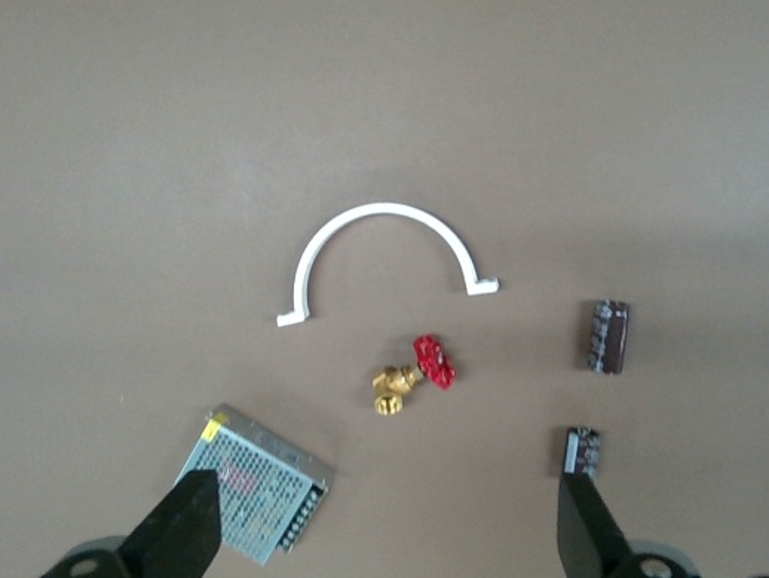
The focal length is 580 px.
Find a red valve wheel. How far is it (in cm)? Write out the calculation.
Location: (435, 363)
Edges: (419, 338), (449, 386)
Apparent span = sqrt((449 - 419)^2 + (386 - 338)^2) = 57 px
Physical span ≈ 4.9 cm
Depth = focal length * physical span / apparent span = 580 * 4.9 / 57 = 49.9 cm
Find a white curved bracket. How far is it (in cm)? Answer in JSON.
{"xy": [477, 287], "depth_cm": 50.0}
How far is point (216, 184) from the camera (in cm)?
52.6
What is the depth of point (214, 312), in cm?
54.1
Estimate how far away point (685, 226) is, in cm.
51.0
